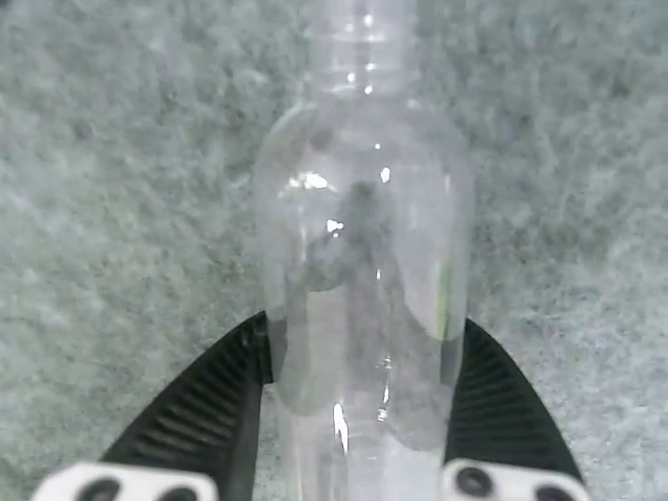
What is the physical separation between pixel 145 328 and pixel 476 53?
0.357 feet

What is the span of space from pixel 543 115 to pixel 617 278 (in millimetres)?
50

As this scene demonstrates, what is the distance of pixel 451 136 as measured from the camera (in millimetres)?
106

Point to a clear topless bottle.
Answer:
(361, 240)

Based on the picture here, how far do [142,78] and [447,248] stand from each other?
0.261 feet

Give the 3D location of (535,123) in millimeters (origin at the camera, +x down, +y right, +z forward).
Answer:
(-29, 44, 109)

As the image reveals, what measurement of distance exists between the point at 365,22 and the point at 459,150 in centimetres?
3.4

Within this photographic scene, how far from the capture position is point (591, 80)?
0.346ft

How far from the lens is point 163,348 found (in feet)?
0.435

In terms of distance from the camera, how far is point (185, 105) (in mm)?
107

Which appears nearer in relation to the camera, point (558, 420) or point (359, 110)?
point (359, 110)

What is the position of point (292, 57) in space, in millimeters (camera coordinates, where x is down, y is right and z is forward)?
(-42, -11, 103)

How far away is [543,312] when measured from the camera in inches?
5.08

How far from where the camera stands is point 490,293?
12.6cm

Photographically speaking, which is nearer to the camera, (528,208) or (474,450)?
(474,450)

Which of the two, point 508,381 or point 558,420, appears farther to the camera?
point 558,420

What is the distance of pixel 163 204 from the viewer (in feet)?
0.380

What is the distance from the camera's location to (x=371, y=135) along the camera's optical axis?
10.2 cm
